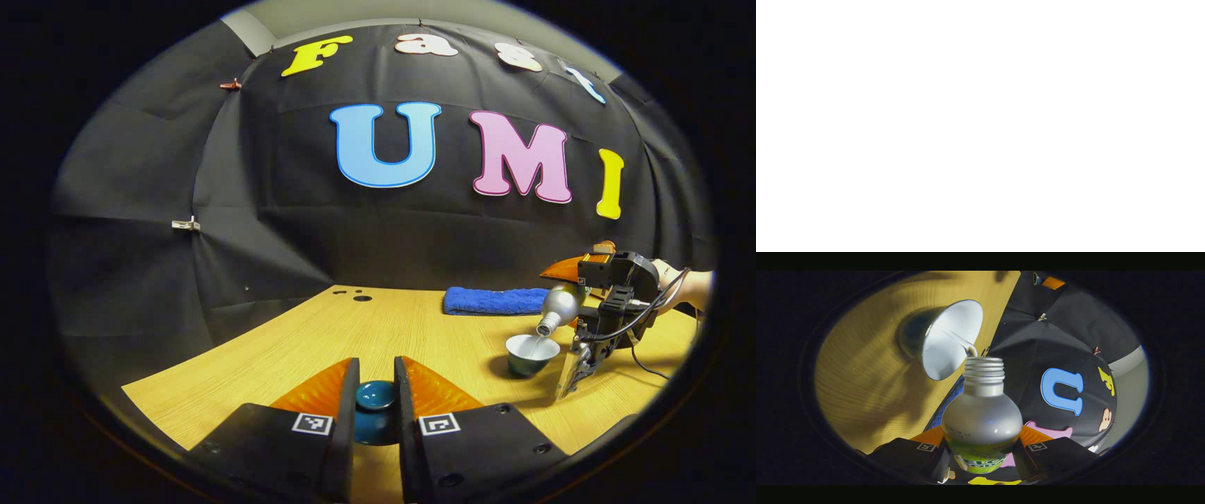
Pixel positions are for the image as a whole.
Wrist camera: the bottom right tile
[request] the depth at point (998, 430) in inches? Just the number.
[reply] 2.8
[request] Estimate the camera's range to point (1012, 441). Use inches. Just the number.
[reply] 3.0
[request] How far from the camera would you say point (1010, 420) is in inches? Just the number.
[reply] 3.0
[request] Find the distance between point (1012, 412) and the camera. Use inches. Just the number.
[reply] 3.1
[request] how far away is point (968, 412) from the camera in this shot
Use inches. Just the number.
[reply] 2.9
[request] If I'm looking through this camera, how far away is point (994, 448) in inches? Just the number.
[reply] 2.8
